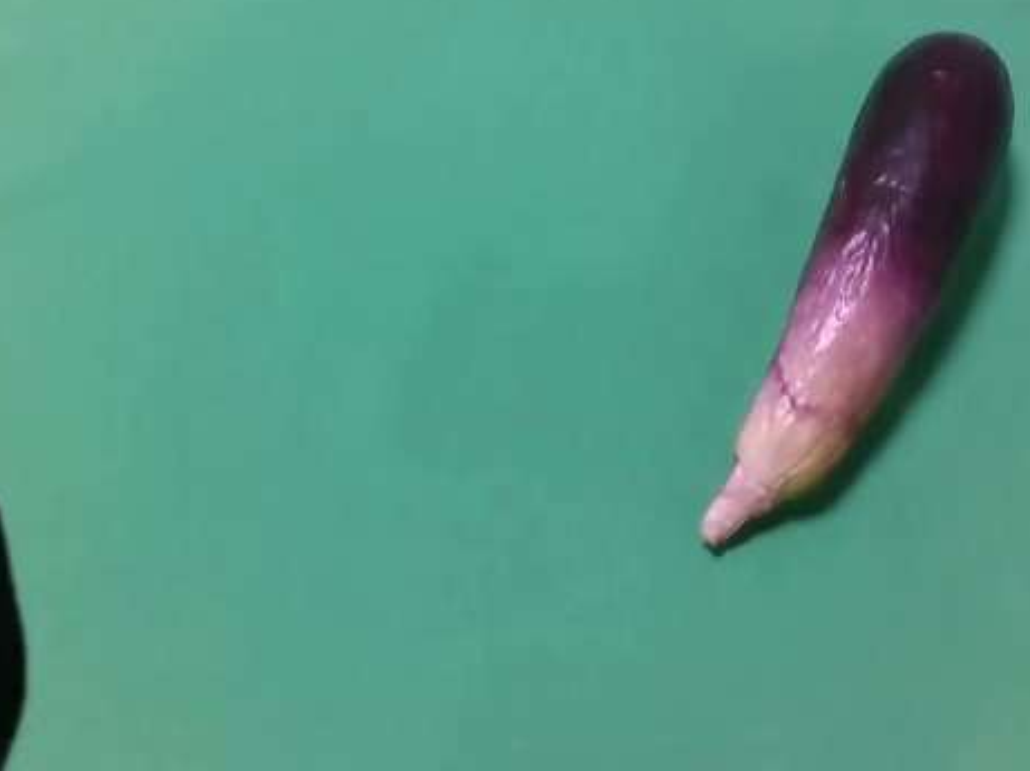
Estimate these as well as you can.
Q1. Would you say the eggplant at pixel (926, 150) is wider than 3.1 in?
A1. No

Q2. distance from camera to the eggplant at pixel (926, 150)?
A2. 369 mm

